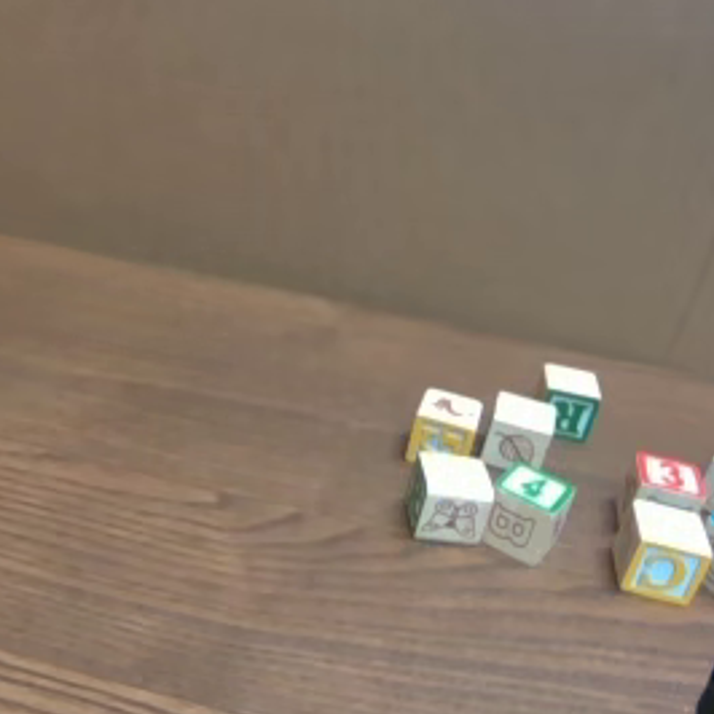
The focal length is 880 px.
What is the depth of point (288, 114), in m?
0.602
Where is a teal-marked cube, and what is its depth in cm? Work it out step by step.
Position in the image: (570, 385)
Edges: (571, 369), (571, 438)
Apparent size = 438 − 369 = 69 px
Real size ≈ 3.9 cm
Depth = focal length × real size ÷ apparent size = 880 × 3.9 ÷ 69 = 49.7 cm
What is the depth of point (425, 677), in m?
0.326
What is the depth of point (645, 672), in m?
0.340
